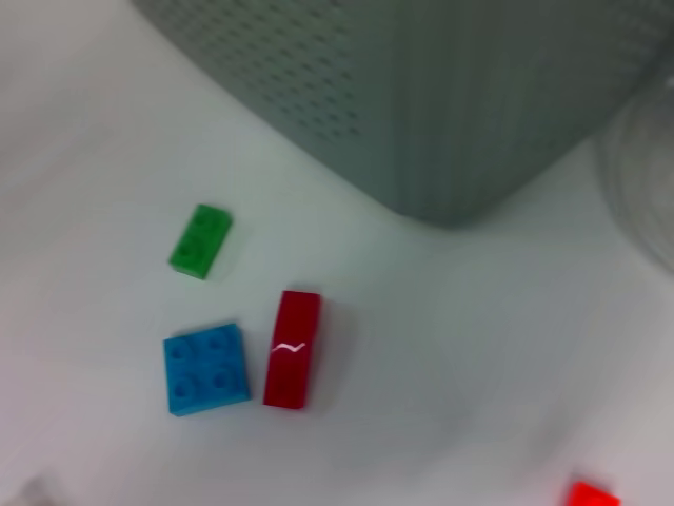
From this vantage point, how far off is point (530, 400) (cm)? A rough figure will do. 25 centimetres
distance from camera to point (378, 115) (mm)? 214 millimetres
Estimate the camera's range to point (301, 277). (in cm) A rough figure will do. 28 centimetres
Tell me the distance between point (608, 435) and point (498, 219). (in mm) 98 millimetres
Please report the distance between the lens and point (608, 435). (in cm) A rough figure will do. 24 centimetres
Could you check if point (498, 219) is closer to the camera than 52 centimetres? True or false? true
